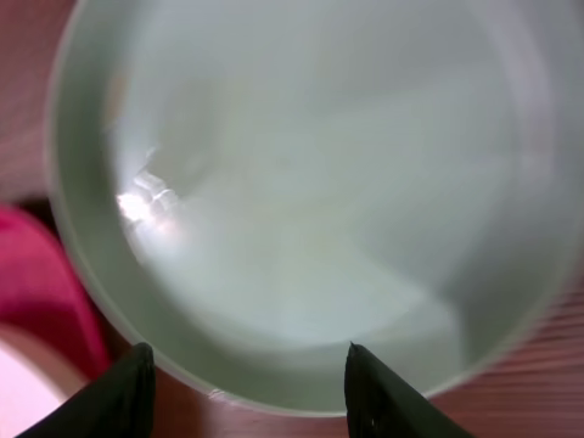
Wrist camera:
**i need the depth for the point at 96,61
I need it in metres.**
0.152m

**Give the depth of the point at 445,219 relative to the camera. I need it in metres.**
0.144m

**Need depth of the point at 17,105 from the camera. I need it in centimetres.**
17.9cm

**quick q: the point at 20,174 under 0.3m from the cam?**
yes

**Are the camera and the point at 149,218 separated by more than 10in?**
no

